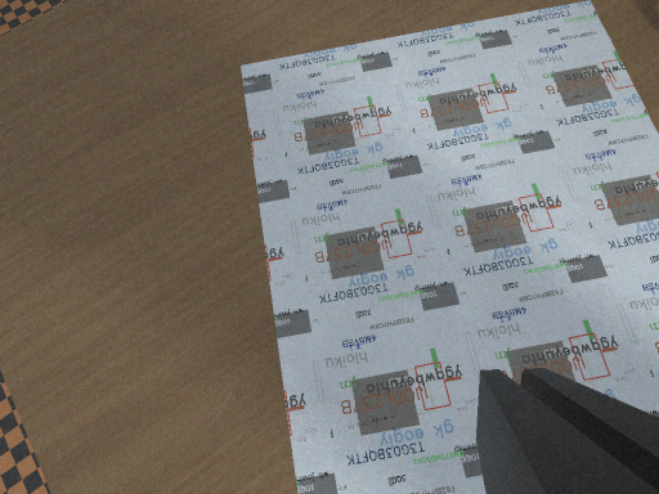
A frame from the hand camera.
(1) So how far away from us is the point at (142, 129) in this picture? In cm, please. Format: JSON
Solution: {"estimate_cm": 23.9}
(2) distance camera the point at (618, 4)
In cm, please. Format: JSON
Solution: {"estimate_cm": 24.7}
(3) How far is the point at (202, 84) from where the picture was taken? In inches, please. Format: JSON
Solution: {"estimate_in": 9.7}
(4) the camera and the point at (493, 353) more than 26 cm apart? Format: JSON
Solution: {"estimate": false}
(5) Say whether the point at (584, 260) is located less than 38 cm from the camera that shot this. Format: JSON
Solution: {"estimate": true}
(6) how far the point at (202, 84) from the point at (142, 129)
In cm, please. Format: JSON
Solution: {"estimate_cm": 4.3}
